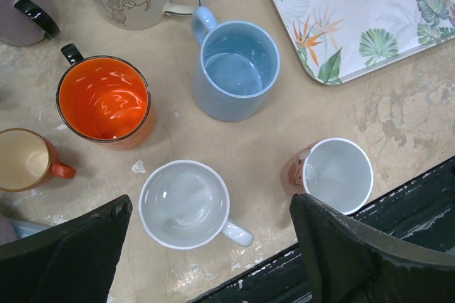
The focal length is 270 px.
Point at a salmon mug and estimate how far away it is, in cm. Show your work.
Position in the image: (19, 157)
Endpoints: (17, 128), (32, 187)
Apparent size = √((32 − 17)² + (187 − 128)²) = 61 px
Actual size ≈ 6.3 cm
Distance from the camera = focal length × actual size / apparent size = 270 × 6.3 / 61 = 27.9 cm
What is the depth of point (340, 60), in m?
0.41
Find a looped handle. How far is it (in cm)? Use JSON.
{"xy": [203, 19], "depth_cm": 30.4}
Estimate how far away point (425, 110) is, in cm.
43.2
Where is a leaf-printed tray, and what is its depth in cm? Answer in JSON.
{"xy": [352, 35], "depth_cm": 41.7}
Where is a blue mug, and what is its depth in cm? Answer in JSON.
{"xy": [239, 63], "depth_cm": 37.7}
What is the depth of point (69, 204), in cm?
32.5
